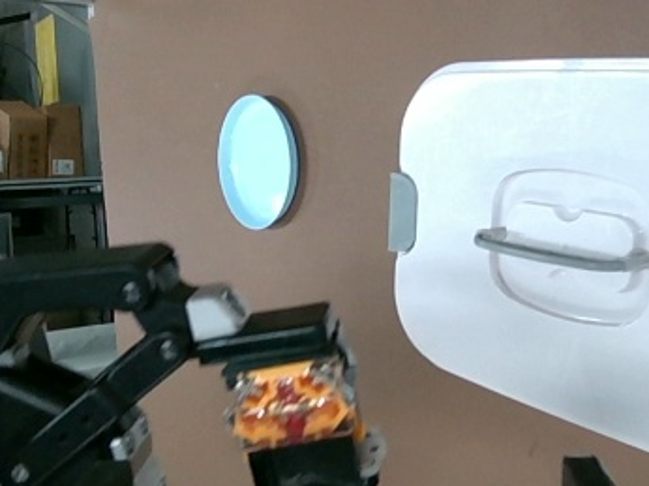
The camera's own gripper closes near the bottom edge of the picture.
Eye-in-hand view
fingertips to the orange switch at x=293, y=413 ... 5 centimeters
